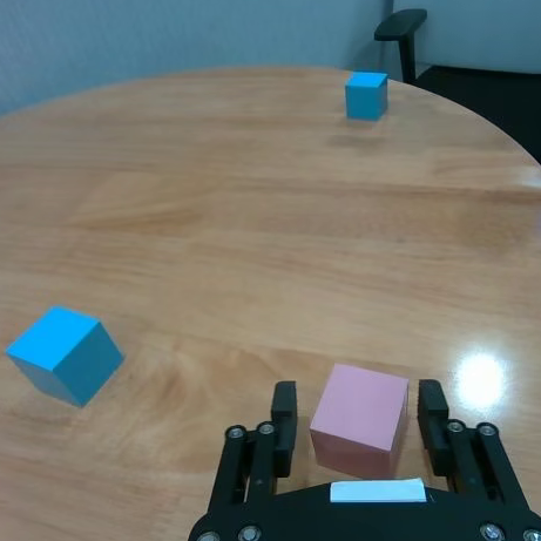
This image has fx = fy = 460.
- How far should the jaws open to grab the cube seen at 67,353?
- around 44 mm
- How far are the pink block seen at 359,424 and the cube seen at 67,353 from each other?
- around 131 mm
